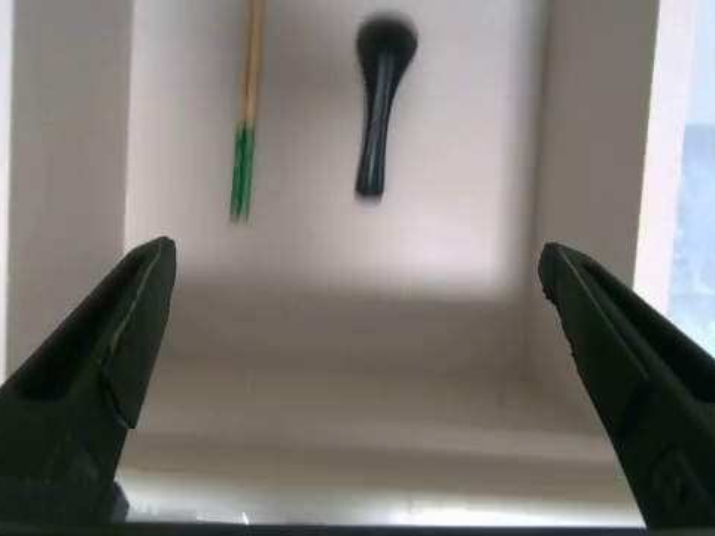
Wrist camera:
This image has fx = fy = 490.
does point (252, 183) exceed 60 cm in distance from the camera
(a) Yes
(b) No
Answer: b
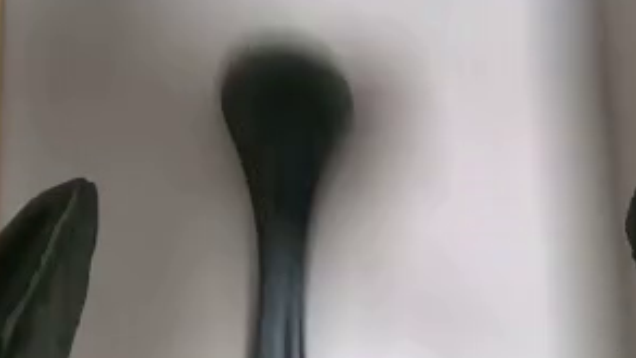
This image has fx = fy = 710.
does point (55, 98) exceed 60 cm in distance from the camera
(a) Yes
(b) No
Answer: b
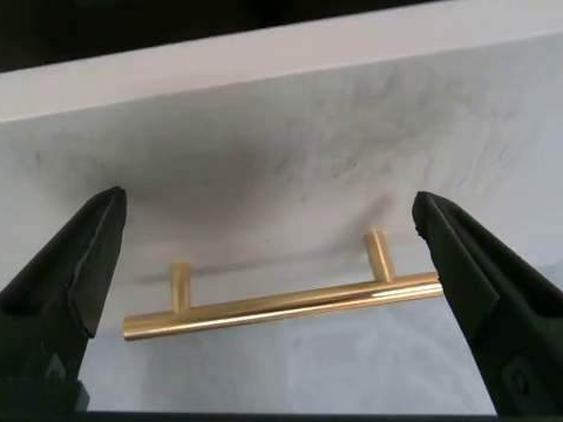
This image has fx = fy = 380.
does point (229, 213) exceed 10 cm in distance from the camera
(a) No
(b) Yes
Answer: b
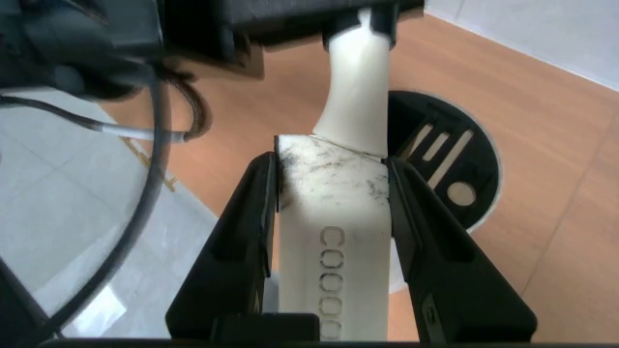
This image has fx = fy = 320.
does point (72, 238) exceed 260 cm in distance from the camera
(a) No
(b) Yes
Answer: a
